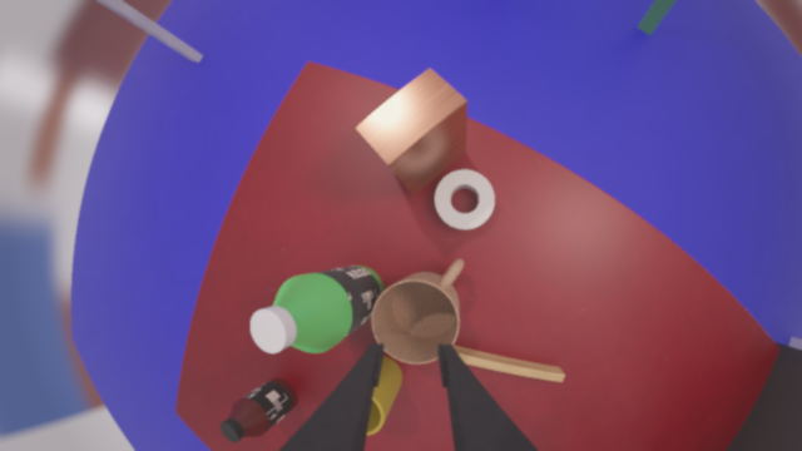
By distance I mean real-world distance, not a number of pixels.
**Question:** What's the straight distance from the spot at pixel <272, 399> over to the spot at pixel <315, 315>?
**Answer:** 22 centimeters

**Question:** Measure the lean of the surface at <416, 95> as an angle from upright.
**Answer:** 90 degrees

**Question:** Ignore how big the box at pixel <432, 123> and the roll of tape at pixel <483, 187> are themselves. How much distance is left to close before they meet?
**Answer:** 1 centimeter

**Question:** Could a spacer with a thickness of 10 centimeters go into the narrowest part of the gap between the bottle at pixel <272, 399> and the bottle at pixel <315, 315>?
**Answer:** yes

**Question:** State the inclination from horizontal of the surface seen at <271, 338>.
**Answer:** 0 degrees

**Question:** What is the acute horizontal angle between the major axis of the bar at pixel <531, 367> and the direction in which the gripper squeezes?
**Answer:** 14 degrees

